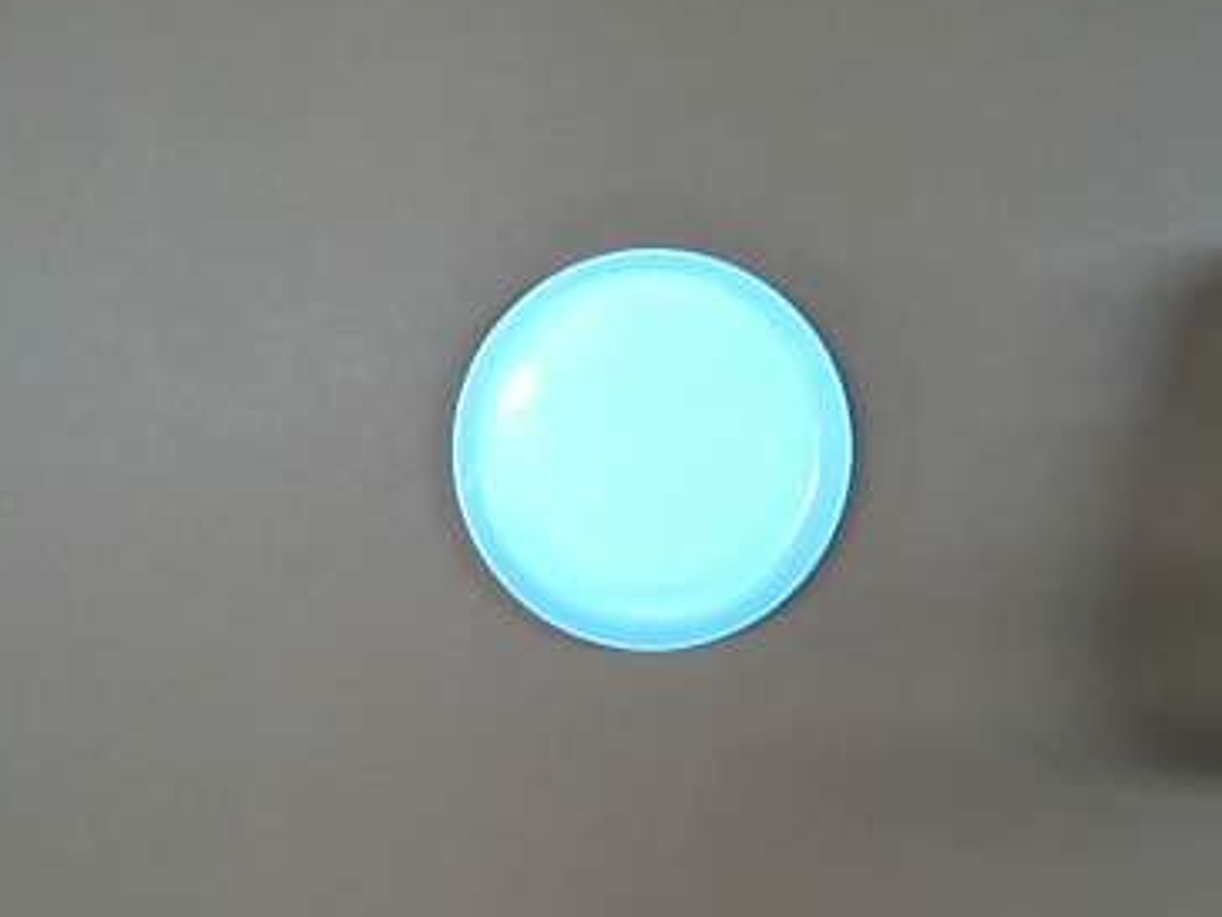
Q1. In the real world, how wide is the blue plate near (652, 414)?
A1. Probably around 18 centimetres.

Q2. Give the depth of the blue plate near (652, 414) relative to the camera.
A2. Around 61 centimetres.

